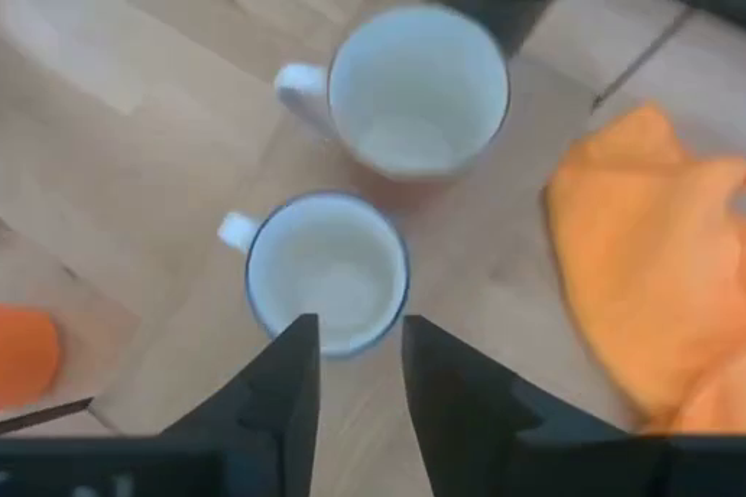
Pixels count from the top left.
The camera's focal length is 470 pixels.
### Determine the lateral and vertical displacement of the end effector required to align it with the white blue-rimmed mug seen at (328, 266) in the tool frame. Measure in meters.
Aligning the claw with the white blue-rimmed mug seen at (328, 266) in gripper coordinates takes 0.009 meters to the left and 0.036 meters down.

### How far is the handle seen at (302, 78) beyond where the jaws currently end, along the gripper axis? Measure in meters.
For the fingertips to be even with the handle seen at (302, 78), the arm must advance 0.191 meters.

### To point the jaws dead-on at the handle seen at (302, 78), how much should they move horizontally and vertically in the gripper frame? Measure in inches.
Aligning the claw with the handle seen at (302, 78) in the end effector's frame takes 0.9 inches to the left and 2.3 inches up.

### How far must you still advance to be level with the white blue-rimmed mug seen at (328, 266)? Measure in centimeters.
The gripper's remaining advance to be level with the white blue-rimmed mug seen at (328, 266) is 13.7 centimeters.

